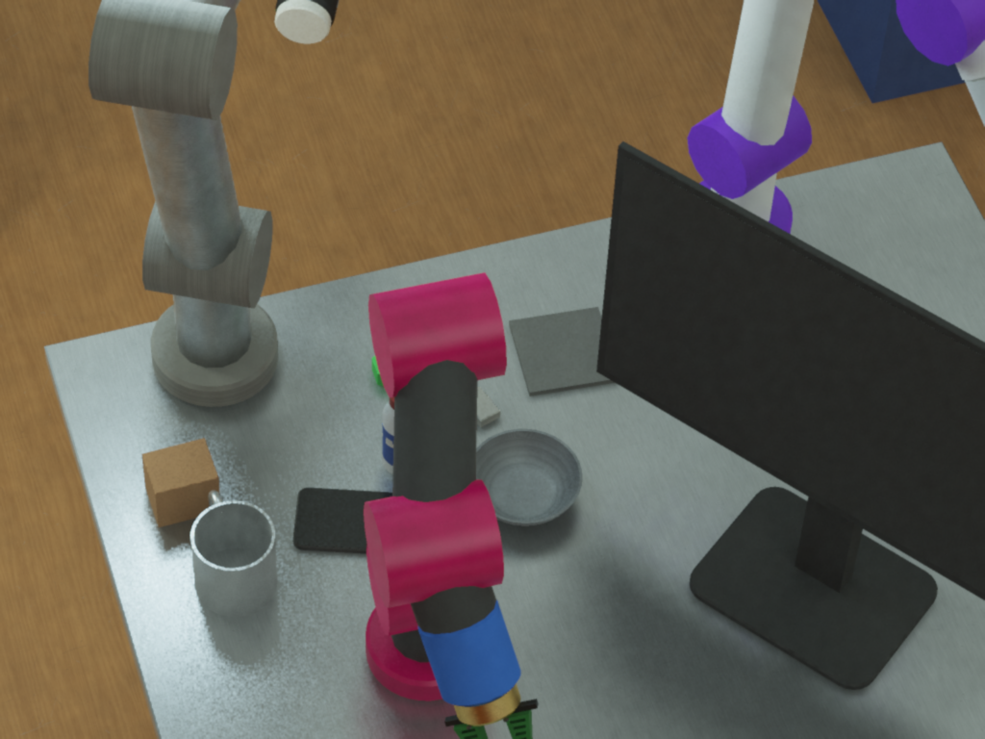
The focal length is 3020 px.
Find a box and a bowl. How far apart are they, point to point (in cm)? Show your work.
Box: at (179, 481), depth ≈ 311.6 cm
Bowl: at (528, 475), depth ≈ 320.5 cm
Gap in the image plane ≈ 36.1 cm
Depth gap = 320.5 - 311.6 = 8.9 cm
Straight-line distance = √(gap in the image plane² + depth gap²) = √(36.1² + 8.9²) = 37.2 cm
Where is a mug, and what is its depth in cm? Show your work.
Position in the image: (234, 557)
Opposite edges: (231, 501), (236, 616)
Span in pixels = √((236 - 231)² + (616 - 501)²) = 115 px
True span ≈ 11.7 cm
Depth = focal length · true span / span in pixels = 3020 · 11.7 / 115 = 307.3 cm
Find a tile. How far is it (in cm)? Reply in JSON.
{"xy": [559, 350], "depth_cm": 330.6}
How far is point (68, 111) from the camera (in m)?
4.499
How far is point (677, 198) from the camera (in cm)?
282.9
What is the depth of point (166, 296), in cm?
428.9
